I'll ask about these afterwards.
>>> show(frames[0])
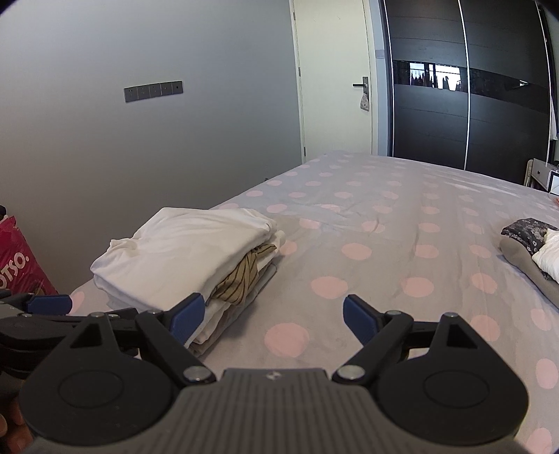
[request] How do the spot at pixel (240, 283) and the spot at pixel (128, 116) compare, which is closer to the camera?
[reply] The spot at pixel (240, 283).
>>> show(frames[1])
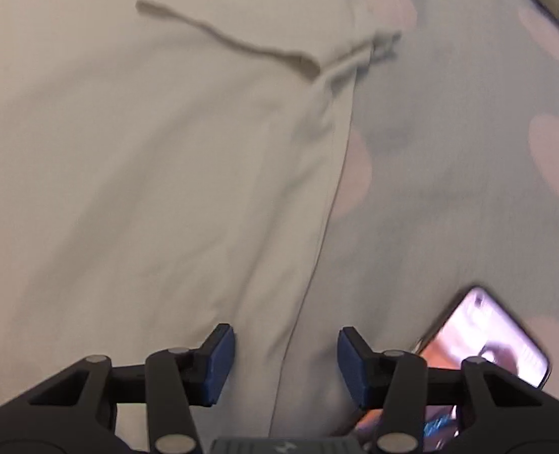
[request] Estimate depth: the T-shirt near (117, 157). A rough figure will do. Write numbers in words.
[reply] Seven inches.
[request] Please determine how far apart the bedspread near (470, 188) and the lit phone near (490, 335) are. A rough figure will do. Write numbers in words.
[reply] Three inches.
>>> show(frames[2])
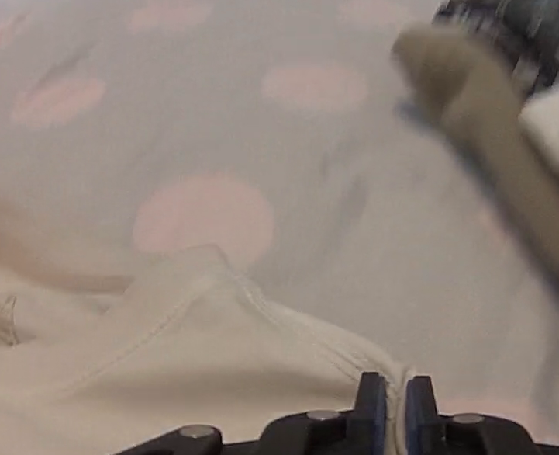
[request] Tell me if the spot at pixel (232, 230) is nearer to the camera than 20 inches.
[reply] Yep.
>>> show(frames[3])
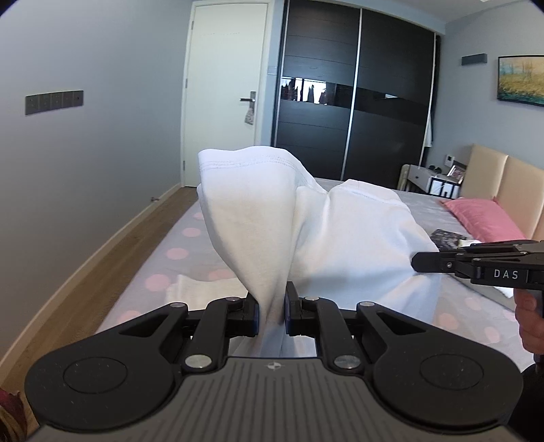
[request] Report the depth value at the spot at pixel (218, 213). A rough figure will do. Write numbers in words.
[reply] Five inches.
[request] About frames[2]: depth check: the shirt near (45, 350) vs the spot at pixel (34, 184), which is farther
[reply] The spot at pixel (34, 184).
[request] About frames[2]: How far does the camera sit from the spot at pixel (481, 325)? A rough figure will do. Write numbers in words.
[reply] Ten inches.
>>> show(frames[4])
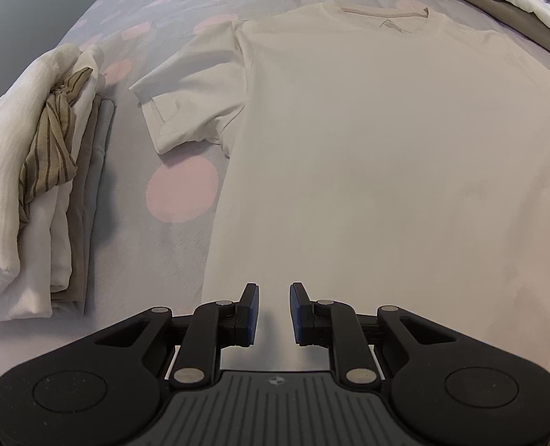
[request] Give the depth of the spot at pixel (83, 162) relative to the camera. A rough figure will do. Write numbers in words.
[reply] Ten inches.
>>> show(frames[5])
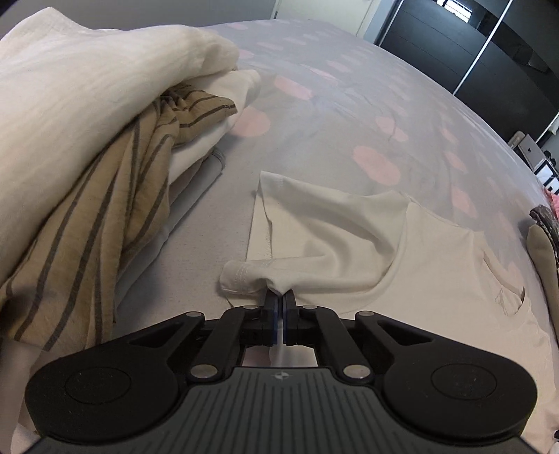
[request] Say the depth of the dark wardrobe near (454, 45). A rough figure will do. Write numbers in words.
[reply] Fifty-four inches.
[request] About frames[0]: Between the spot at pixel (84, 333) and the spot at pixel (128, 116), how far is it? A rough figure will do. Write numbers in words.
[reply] Sixty-four inches.
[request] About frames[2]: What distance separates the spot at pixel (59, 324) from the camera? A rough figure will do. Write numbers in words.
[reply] Eight inches.
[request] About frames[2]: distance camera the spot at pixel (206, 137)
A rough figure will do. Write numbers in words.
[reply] Fourteen inches.
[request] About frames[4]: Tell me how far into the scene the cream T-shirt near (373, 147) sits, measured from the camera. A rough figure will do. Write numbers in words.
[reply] Nine inches.
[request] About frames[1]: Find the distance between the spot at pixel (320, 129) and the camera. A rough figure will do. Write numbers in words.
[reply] Eight inches.
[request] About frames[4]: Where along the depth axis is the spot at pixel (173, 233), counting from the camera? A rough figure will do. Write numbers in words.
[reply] Ten inches.
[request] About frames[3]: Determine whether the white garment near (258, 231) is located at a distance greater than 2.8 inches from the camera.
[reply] Yep.
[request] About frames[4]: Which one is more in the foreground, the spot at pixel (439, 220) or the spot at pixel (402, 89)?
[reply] The spot at pixel (439, 220).
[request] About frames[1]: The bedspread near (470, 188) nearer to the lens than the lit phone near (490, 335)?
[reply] Nope.
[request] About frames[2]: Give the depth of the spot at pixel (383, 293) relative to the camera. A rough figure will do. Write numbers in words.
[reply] Ten inches.
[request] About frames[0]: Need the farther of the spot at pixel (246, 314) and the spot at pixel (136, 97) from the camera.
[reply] The spot at pixel (136, 97).
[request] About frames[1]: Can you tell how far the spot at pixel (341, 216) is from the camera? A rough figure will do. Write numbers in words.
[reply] Seven inches.
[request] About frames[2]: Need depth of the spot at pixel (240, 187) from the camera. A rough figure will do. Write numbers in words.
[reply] Thirteen inches.
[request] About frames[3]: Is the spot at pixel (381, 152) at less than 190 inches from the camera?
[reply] Yep.
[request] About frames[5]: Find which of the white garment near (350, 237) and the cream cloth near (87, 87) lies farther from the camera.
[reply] The white garment.
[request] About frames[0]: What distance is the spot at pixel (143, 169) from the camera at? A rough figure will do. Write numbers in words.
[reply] Fifty-seven inches.
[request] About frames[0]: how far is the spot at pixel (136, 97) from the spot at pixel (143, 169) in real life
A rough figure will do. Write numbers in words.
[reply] Eighteen inches.
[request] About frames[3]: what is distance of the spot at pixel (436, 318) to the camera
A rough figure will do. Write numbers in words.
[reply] Twenty-three inches.
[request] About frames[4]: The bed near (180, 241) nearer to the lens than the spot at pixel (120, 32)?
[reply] Yep.
